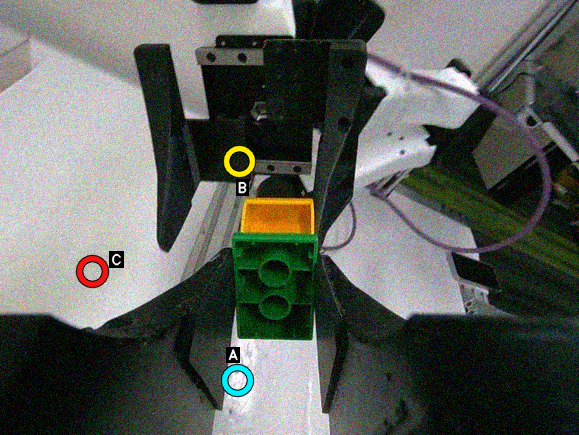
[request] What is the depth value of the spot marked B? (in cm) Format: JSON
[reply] {"answer_cm": 25.8}
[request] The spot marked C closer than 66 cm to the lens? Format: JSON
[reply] {"answer": true}
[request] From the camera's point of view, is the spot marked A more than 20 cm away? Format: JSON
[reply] {"answer": true}
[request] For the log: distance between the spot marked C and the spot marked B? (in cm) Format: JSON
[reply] {"answer_cm": 31.5}
